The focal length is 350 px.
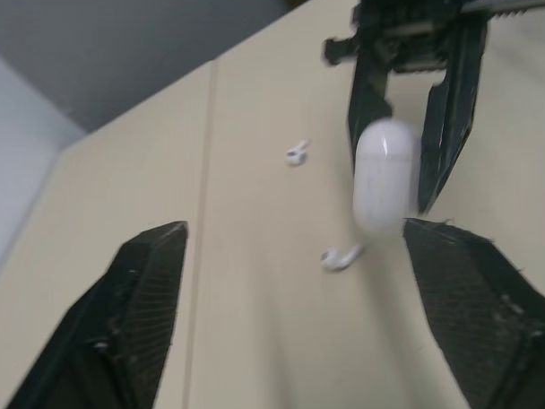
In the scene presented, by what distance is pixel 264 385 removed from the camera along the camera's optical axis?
22.1cm

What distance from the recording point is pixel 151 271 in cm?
7.0

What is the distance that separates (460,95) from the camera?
0.127 m

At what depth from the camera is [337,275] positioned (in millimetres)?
241

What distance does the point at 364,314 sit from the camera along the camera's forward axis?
0.217 m

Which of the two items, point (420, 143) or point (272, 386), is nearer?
point (420, 143)

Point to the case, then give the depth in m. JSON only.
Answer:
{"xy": [386, 176], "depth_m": 0.129}

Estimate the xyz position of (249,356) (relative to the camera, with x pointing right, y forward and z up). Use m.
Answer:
(-0.015, 0.237, -0.101)

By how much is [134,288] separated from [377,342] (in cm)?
17.5

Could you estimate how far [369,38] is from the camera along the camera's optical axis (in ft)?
0.505

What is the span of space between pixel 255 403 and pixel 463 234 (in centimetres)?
18.8

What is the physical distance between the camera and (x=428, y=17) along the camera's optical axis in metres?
0.137

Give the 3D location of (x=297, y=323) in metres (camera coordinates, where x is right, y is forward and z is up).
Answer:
(0.016, 0.235, -0.078)

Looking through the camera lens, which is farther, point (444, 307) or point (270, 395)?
point (270, 395)

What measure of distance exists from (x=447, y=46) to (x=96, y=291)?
149 millimetres

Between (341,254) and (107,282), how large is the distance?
200 millimetres

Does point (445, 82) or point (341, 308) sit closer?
point (445, 82)

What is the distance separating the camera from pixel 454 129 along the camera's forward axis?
0.408ft
